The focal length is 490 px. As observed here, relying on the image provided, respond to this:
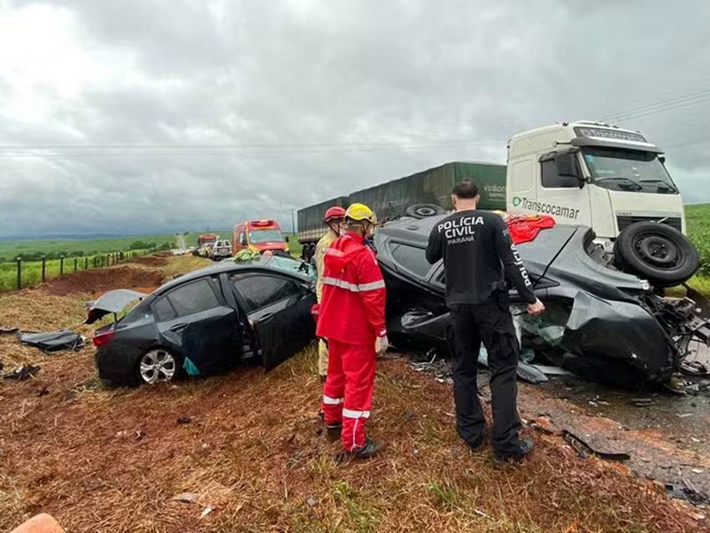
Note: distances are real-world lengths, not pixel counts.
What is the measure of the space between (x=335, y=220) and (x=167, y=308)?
2.78 metres

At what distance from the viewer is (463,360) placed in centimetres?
308

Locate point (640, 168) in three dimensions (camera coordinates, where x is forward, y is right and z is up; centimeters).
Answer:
(727, 431, 148)

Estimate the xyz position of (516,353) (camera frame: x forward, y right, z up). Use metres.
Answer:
(2.93, 0.98, -0.52)

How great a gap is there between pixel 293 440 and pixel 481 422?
1368 mm

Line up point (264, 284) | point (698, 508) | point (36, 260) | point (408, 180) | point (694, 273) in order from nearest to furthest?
point (698, 508), point (694, 273), point (264, 284), point (408, 180), point (36, 260)

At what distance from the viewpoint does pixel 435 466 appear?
2.86 meters

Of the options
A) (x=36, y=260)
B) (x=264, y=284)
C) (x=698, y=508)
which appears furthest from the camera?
(x=36, y=260)

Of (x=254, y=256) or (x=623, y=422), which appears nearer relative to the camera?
(x=623, y=422)

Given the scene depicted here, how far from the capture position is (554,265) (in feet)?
14.6

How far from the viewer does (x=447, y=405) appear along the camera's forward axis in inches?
149

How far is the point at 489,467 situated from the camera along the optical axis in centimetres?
281

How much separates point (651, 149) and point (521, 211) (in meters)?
2.14

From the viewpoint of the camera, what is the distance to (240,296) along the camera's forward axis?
567 centimetres

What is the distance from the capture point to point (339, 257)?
3113mm

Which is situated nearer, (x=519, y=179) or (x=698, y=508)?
(x=698, y=508)

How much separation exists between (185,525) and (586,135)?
727cm

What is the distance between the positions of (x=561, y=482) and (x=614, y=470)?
1.31ft

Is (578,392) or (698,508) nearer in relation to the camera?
(698,508)

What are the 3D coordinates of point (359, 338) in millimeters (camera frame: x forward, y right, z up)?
(3115, 27, -460)

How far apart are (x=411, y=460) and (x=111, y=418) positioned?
11.2ft

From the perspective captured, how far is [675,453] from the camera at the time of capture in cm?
310

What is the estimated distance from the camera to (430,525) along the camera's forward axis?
2.39 m
